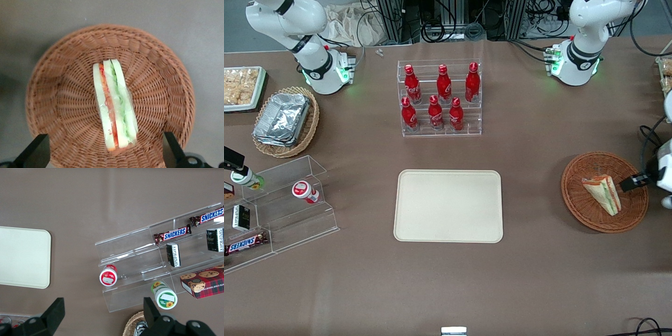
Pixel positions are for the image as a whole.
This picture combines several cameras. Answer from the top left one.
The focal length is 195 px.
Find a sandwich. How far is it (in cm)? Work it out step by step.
Position in the image: (115, 105)
Edges: (106, 60), (124, 148)
Size in pixels = sqrt((124 - 106)^2 + (148 - 60)^2) = 90 px
Real size: about 14.7 cm
Distance = focal length * real size / size in pixels = 195 * 14.7 / 90 = 31.9 cm
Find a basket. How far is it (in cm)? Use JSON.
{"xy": [62, 97], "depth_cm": 37.4}
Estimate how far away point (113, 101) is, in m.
0.299
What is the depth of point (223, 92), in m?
0.388
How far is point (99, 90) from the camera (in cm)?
31.1
